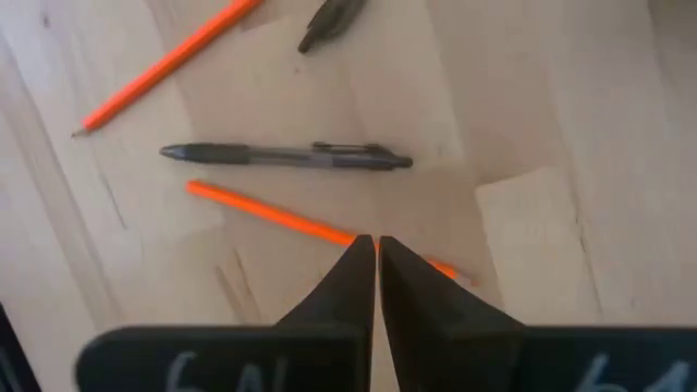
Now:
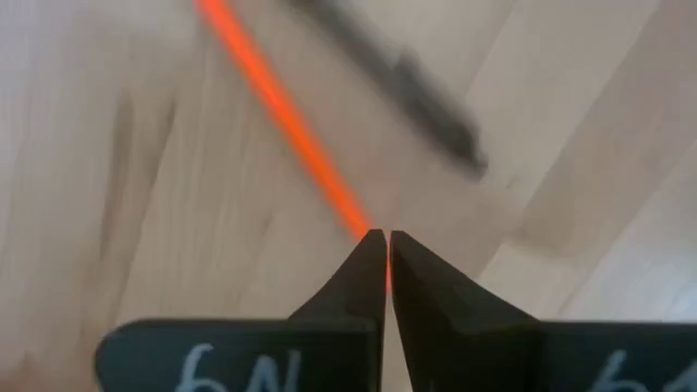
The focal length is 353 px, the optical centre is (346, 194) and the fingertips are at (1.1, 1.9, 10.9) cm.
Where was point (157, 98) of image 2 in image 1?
[226, 255]
